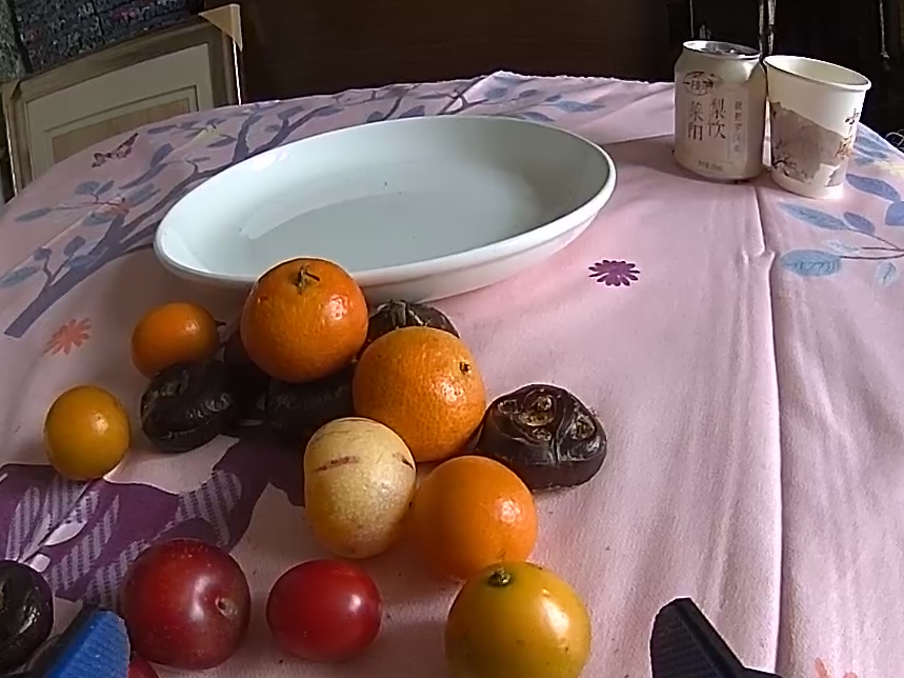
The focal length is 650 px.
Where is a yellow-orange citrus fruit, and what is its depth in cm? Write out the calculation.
Pixel: (415, 379)
Edge pixels: (369, 345), (475, 429)
Size in the image = sqrt((475 - 369)**2 + (429 - 345)**2) = 135 px
Real size ~ 4.4 cm
Distance = focal length * real size / size in the image = 650 * 4.4 / 135 = 21.2 cm
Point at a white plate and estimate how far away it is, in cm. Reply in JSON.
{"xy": [426, 208], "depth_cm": 36.8}
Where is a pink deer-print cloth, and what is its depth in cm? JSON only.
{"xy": [870, 445], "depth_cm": 19.4}
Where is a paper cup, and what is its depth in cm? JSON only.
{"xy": [811, 94], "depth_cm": 29.1}
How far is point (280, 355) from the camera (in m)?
0.220
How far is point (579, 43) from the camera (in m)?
0.989
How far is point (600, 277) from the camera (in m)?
0.300
